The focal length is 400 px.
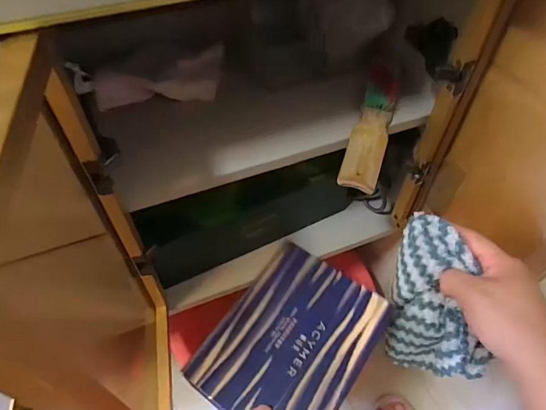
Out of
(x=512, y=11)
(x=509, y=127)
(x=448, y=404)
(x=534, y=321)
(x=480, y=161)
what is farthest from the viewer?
(x=448, y=404)

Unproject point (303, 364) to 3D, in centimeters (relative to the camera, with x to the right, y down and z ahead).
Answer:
(2.4, 12.5, 31.6)

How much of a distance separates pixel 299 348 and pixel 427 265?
0.419ft

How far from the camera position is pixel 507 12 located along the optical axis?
367mm

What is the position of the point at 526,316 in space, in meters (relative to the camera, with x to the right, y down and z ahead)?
(0.178, 0.078, 0.280)

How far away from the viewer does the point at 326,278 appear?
1.180 ft

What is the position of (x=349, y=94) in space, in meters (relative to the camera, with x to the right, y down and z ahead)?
(0.095, -0.137, 0.498)

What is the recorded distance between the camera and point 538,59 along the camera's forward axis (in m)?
0.375

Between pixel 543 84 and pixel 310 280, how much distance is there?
28.9 centimetres

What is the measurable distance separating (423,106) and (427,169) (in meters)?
0.083

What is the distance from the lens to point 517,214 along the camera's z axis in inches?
17.86

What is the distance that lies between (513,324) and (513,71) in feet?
0.866

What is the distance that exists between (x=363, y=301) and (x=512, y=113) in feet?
0.864

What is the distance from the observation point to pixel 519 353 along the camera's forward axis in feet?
0.897

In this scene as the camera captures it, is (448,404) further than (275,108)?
Yes

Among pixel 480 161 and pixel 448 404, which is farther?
pixel 448 404

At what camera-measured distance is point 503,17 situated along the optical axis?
0.369m

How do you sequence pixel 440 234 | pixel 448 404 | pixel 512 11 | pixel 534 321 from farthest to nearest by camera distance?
pixel 448 404
pixel 512 11
pixel 440 234
pixel 534 321

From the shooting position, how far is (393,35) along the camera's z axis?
466mm

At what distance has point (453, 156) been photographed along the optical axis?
1.741 ft

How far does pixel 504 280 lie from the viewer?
11.79 inches

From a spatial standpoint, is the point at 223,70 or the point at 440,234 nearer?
the point at 440,234

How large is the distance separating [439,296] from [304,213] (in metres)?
0.275
